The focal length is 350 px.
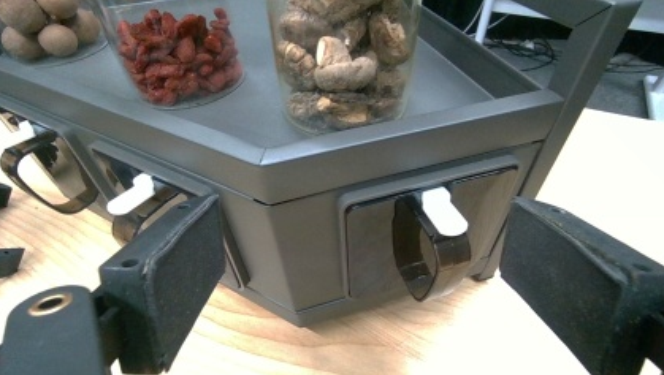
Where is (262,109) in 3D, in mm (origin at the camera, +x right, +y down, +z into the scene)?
(-36, -40, 179)

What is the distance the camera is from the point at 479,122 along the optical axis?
0.134 m

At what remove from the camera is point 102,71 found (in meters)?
0.223

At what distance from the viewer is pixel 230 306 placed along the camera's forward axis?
243 mm

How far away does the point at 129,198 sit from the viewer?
0.519 ft

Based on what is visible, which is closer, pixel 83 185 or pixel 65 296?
pixel 65 296

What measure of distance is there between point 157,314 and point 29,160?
42.4 cm

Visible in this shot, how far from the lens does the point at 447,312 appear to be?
230 mm

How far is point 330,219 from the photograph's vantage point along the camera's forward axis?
0.147 meters

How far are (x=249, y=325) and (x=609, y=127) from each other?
396 mm

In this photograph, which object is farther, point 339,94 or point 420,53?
point 420,53

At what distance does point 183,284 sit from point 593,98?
1.846 m

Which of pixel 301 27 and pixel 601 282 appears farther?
pixel 301 27

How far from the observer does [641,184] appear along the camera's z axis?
299 millimetres

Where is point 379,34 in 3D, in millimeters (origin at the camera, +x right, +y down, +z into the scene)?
(18, -58, 130)

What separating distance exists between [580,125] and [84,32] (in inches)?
17.79

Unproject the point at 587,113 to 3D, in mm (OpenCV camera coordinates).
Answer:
(278, -81, 372)

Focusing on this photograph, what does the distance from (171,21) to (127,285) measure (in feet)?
0.462

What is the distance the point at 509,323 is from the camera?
8.76 inches

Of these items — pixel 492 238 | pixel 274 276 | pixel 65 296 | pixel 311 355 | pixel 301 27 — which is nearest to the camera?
pixel 65 296

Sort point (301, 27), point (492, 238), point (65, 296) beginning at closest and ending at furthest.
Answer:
point (65, 296) < point (301, 27) < point (492, 238)

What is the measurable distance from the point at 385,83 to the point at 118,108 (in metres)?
0.116

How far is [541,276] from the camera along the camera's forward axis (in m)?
0.079
